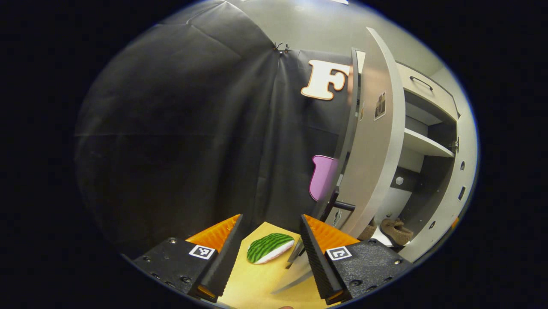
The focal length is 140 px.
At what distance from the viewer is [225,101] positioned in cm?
46.5

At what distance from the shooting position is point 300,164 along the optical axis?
2.480ft

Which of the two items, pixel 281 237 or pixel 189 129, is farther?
pixel 281 237

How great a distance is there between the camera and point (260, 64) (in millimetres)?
597

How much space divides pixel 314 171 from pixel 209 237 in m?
0.68

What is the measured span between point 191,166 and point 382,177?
18.70 inches

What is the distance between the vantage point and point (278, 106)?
0.73 metres

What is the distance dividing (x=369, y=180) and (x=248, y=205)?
2.281 ft

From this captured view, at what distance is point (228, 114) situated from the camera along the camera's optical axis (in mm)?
492

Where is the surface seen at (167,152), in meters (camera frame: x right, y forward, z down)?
(-0.303, 0.302, -0.012)

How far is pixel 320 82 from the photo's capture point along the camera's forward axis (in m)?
0.65

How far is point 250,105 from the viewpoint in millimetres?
593

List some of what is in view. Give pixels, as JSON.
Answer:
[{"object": "wooden table", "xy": [257, 283]}, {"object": "drawer", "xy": [421, 83]}, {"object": "open white shoe cabinet", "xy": [445, 201]}]

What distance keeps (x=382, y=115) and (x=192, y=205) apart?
58.3 cm

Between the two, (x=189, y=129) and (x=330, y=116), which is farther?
(x=330, y=116)

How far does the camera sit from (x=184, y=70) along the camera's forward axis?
0.27m

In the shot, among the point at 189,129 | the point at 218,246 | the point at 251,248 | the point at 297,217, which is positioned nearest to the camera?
the point at 218,246

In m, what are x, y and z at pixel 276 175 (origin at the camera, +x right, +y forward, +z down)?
(0.015, 0.803, 0.131)
